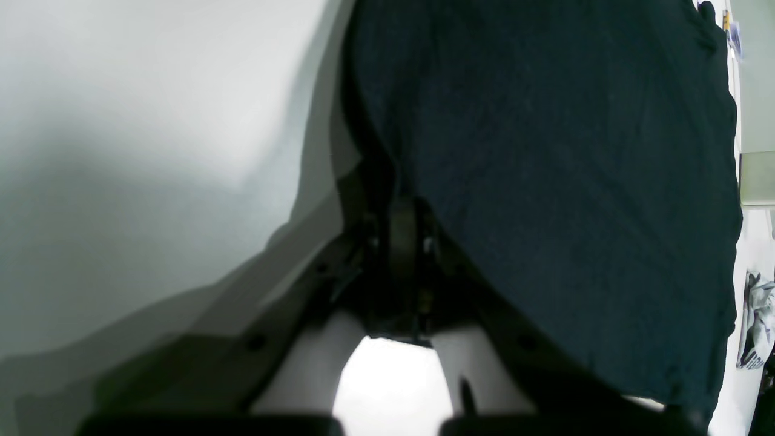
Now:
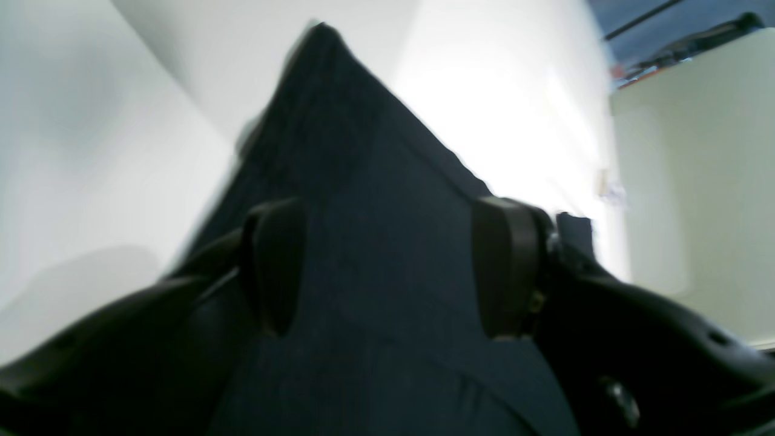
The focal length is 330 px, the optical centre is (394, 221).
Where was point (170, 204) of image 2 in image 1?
out of view
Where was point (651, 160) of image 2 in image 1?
out of view
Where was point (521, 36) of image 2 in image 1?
out of view
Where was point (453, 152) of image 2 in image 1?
out of view
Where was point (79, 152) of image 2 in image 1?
out of view
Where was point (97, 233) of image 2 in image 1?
out of view
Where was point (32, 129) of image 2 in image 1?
out of view
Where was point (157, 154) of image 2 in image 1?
out of view
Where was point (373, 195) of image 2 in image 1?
out of view
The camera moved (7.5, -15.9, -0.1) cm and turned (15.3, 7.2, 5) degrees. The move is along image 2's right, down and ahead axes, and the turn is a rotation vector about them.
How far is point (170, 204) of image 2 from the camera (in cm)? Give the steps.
In image 1: out of view, so can't triangulate
Depth: about 16.9 cm
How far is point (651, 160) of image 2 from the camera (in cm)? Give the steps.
In image 1: out of view, so can't triangulate
Depth: about 78.2 cm
